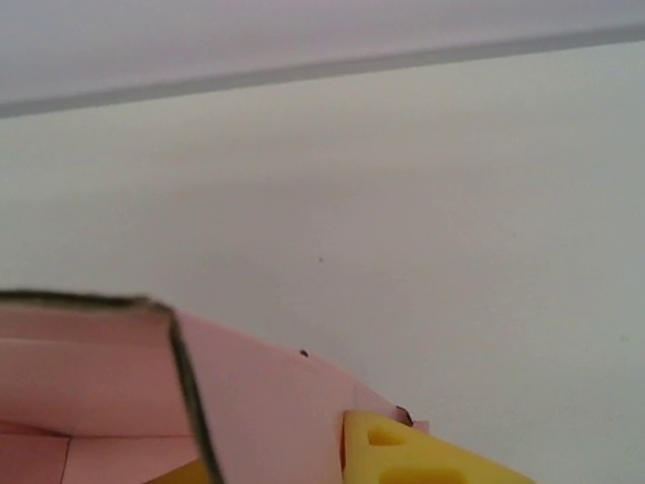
point (342, 40) z distance from camera: 43 centimetres
distance from camera to point (644, 263): 27 centimetres
closest between point (111, 100) and point (275, 125): point (275, 125)
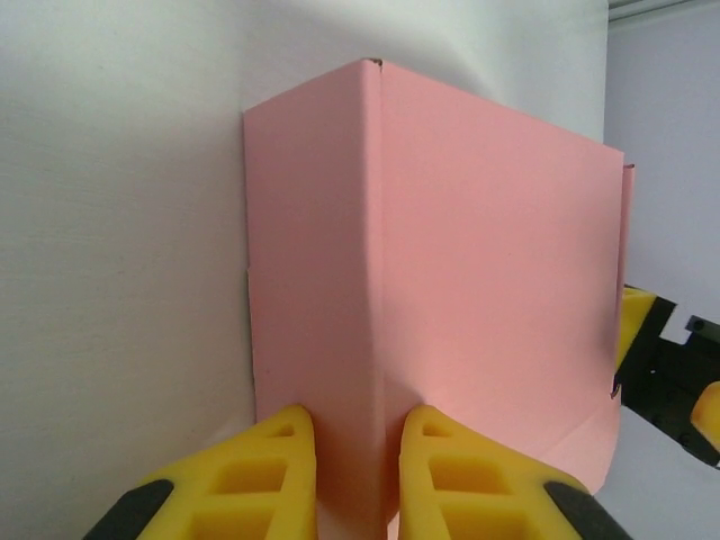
point (411, 401) z distance from camera: 9 centimetres
distance from camera to point (381, 412): 8 centimetres
closest between point (601, 342) and point (100, 135): point (100, 135)
